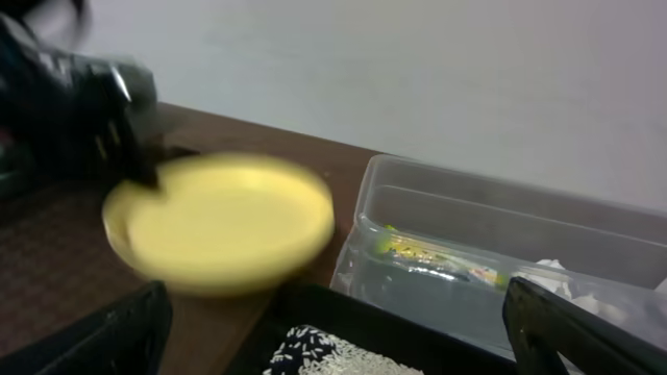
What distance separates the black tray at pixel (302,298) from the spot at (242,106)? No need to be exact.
Around 48 cm.

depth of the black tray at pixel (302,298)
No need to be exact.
Depth: 29 cm.

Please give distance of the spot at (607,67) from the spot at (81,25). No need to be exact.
Straight line: 93 cm.

